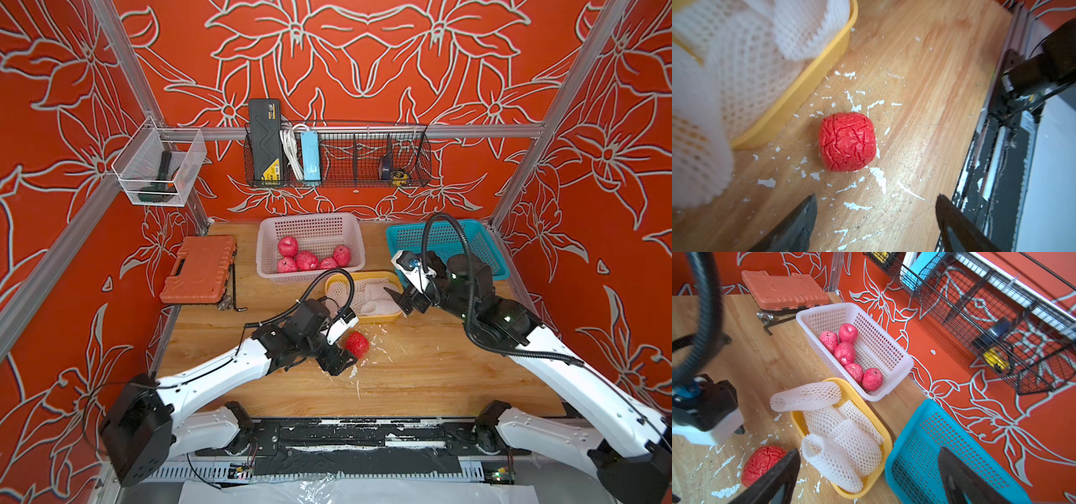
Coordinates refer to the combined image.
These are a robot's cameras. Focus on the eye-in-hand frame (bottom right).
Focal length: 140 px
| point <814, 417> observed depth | 33 cm |
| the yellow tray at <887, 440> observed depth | 36 cm |
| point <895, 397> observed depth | 53 cm |
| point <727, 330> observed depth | 43 cm |
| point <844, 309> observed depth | 57 cm |
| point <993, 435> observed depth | 49 cm |
